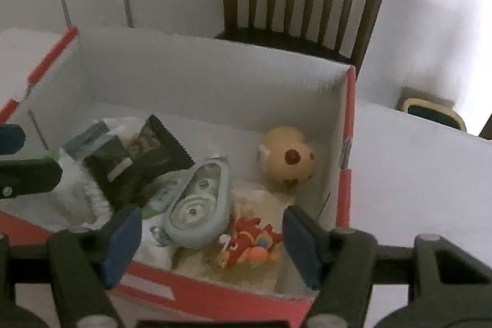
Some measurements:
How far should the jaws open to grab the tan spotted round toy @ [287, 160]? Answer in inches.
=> 1.7 in
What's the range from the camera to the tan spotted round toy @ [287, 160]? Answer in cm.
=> Looks like 32.0 cm.
